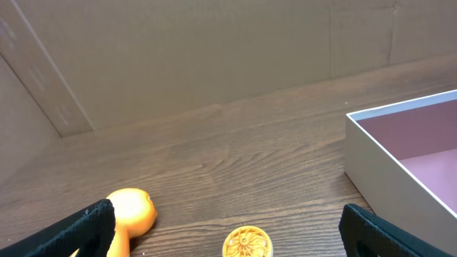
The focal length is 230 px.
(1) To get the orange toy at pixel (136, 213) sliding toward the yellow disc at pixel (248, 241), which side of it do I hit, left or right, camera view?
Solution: left
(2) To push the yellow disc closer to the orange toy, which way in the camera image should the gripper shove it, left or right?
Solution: left
